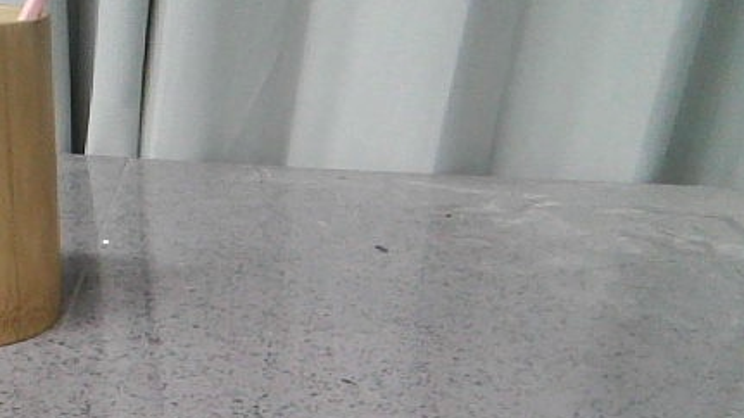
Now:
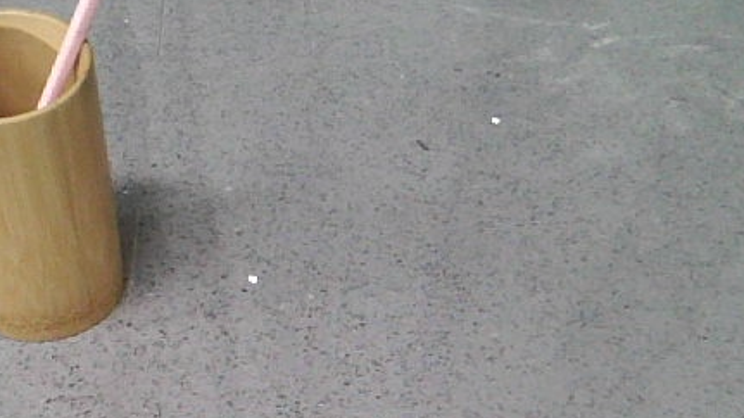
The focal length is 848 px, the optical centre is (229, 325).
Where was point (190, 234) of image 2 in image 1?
[138, 288]
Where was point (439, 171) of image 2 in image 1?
[400, 264]
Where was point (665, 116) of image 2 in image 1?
[617, 244]
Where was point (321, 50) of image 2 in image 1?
[276, 195]
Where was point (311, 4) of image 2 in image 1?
[266, 172]
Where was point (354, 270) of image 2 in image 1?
[317, 318]
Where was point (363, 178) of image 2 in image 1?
[322, 265]
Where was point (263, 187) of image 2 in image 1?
[218, 264]
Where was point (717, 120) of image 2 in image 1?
[669, 249]
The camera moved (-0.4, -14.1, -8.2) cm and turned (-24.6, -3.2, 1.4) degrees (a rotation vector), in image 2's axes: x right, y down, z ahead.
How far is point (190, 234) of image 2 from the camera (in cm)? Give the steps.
Same point in image 1: (138, 288)
Lens distortion: small
Without the rotation = (138, 288) rotated by (24.6, 3.2, -1.4) degrees = (172, -106)
Shift in y = -106 - 234 = -340 px
Pixels from centre = -106 - 325 = -431 px
Depth = (focal length * move down - pixels from centre * move ahead) / shift = (848 * (-14.1) - (-431) * (-8.2)) / (-340) = (-11956.8 - 3534.2) / (-340) = -15491 / (-340) = 45.6 cm
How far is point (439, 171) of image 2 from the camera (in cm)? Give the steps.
Same point in image 1: (400, 264)
Lens distortion: small
Without the rotation = (400, 264) rotated by (24.6, 3.2, -1.4) degrees = (472, -149)
Shift in y = -149 - 171 = -320 px
Pixels from centre = -149 - 325 = -474 px
Depth = (focal length * move down - pixels from centre * move ahead) / shift = (848 * (-14.1) - (-474) * (-8.2)) / (-320) = (-11956.8 - 3886.8) / (-320) = -15843.6 / (-320) = 49.5 cm
